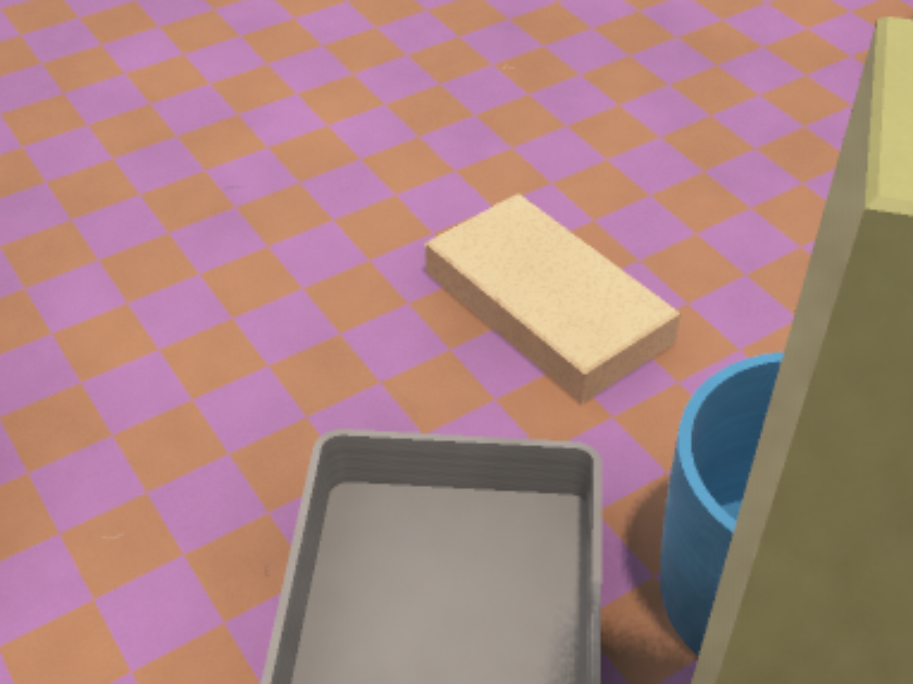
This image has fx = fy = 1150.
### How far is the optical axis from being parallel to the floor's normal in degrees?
45

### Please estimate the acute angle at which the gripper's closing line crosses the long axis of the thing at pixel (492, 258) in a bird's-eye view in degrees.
52

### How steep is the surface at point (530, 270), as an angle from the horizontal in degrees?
0

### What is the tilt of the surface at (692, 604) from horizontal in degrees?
87

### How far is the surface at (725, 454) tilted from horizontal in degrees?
88

